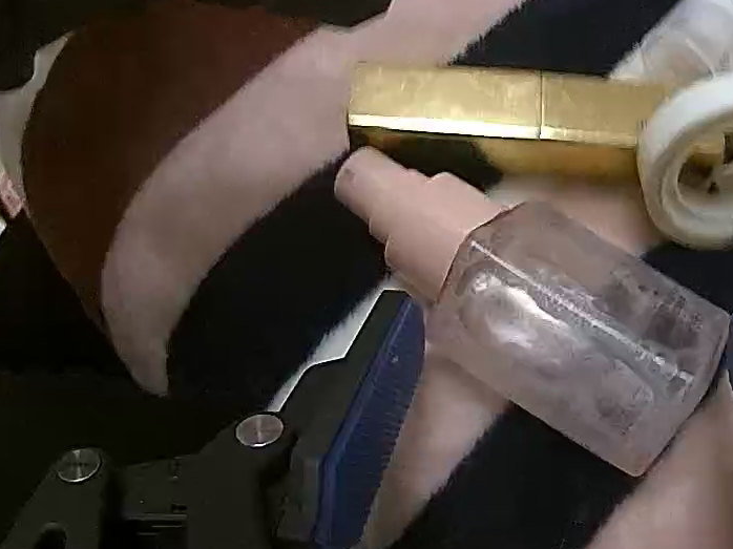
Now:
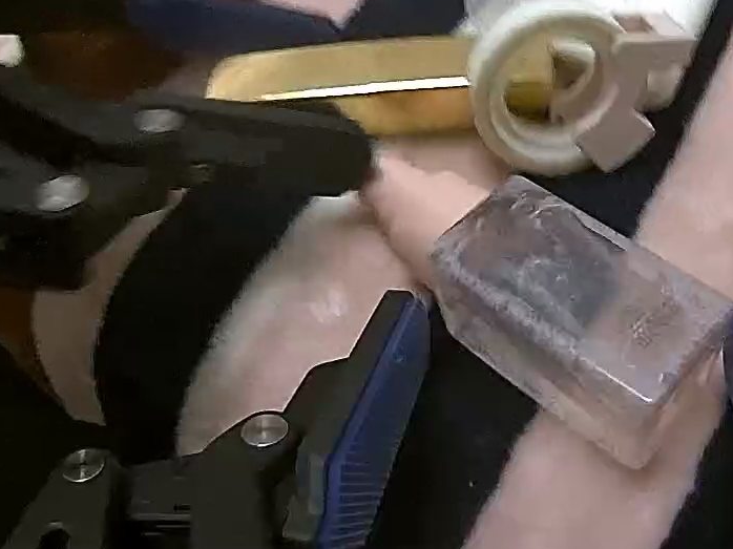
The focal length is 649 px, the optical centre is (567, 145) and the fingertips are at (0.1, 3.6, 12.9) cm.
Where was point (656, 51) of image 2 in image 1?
out of view
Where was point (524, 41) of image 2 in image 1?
[717, 124]
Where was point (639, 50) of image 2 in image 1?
out of view
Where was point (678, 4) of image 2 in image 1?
out of view
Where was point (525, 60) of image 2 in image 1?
[706, 135]
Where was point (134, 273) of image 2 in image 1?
[228, 258]
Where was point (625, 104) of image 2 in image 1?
out of view
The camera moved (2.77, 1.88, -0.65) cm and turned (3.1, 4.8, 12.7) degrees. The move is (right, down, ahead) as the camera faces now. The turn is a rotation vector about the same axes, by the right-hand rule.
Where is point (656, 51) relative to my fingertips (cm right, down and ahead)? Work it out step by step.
In image 1: out of view, so can't triangulate
Depth: about 14.6 cm
Right of the camera = (x - centre x) * depth / focal length = (656 - 567) * 14.6 / 649 = 2.0 cm
Down from the camera = (y - centre y) * depth / focal length = (51 - 145) * 14.6 / 649 = -2.1 cm
From the fingertips = (right, down, depth) - fingertips = (2.0, -2.1, 14.6) - (0.1, 3.6, 12.9) = (1.9, -5.7, 1.7) cm
Between the fingers? no
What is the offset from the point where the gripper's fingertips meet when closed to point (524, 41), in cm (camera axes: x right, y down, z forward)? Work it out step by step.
In image 1: (717, 124)
Lens distortion: small
Without the rotation = (717, 124) rotated by (-3.1, -4.8, -12.7) degrees = (657, 133)
Shift in x = 657 - 524 = 133 px
Pixels from centre = 657 - 567 = 90 px
Depth = (focal length * move right - pixels from centre * move ahead) / shift = (649 * 2.77 - 90 * (-0.65)) / 133 = (1797.73 - (-58.5)) / 133 = 1856.23 / 133 = 14.0 cm
Right of the camera = (x - centre x) * depth / focal length = (524 - 567) * 14.0 / 649 = -0.9 cm
Down from the camera = (y - centre y) * depth / focal length = (41 - 145) * 14.0 / 649 = -2.2 cm
From the fingertips = (right, down, depth) - fingertips = (-0.9, -2.2, 14.0) - (0.1, 3.6, 12.9) = (-1.0, -5.8, 1.1) cm
Between the fingers? no
